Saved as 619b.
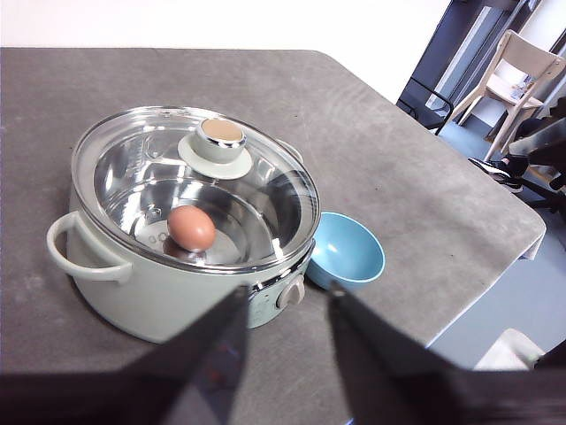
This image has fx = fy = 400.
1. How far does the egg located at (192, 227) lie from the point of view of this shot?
About 16.6 inches.
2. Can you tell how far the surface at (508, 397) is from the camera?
About 2.1 inches.
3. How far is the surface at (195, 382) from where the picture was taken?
About 3.2 inches.
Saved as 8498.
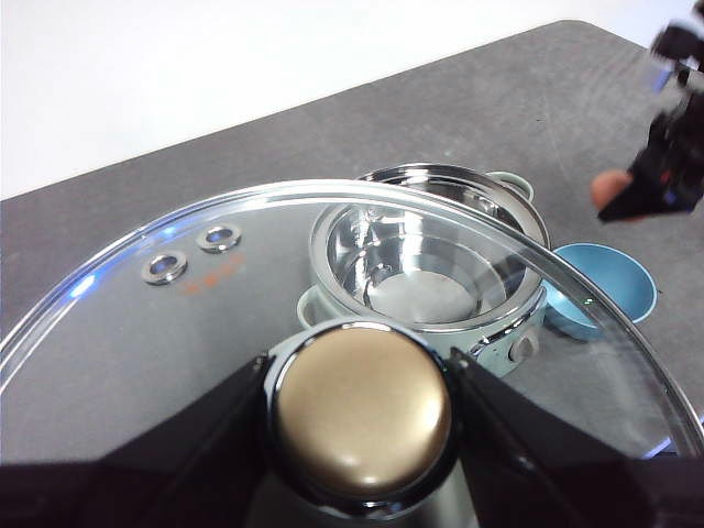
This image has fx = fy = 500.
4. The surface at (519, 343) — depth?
About 17.8 inches.
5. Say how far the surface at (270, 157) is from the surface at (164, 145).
About 7.5 inches.
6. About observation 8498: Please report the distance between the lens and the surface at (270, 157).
About 33.0 inches.
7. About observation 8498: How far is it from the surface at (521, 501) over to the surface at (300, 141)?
About 32.8 inches.
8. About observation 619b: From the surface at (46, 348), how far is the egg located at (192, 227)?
About 6.7 inches.
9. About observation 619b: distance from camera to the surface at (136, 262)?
About 12.4 inches.
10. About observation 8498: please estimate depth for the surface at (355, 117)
About 35.8 inches.
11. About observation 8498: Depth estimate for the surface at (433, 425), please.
About 4.0 inches.
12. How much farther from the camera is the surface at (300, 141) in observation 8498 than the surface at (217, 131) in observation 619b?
19.9 inches.
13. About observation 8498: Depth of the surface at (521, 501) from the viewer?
About 3.3 inches.
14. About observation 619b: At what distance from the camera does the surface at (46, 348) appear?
About 14.4 inches.
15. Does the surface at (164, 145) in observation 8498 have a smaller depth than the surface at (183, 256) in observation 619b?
No.
